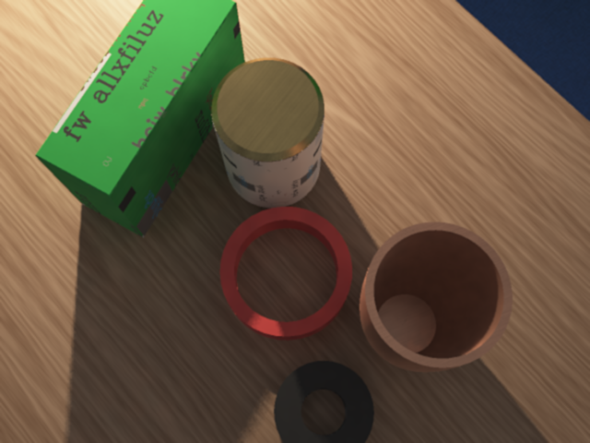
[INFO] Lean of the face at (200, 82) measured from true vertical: 0 degrees
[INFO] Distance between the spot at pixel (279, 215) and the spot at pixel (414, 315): 12 centimeters
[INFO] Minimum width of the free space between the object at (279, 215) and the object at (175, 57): 6 centimeters
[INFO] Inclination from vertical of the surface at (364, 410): 90 degrees
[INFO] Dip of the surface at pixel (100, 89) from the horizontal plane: 0 degrees
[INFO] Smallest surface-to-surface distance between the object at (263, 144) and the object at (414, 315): 8 centimeters
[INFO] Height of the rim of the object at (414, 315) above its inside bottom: 13 centimeters
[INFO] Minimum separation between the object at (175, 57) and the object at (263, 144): 2 centimeters
